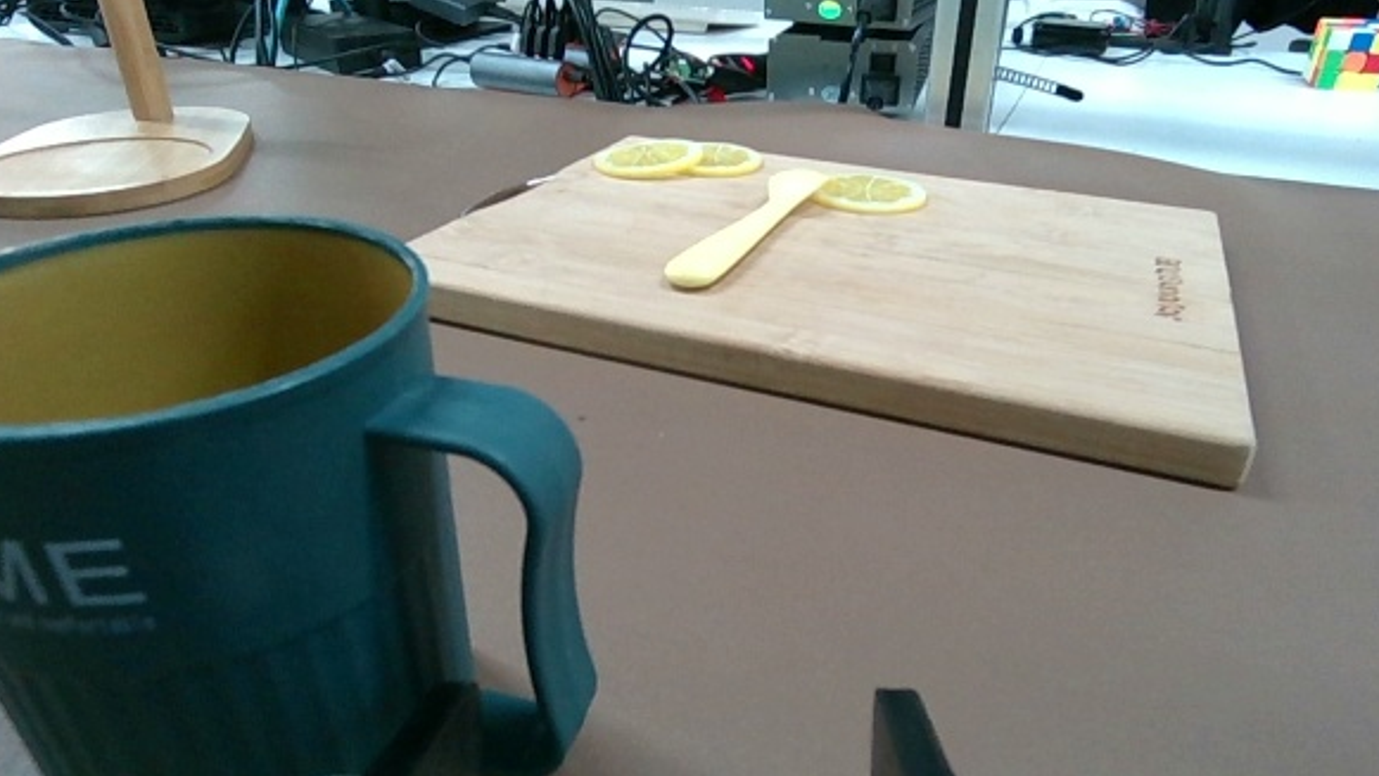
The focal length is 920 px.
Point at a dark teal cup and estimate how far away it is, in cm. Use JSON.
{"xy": [179, 539], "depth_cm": 11.9}
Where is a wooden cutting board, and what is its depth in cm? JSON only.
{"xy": [1038, 314], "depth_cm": 34.5}
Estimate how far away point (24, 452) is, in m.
0.107
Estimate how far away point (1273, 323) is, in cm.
38.1
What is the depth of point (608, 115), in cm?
68.1
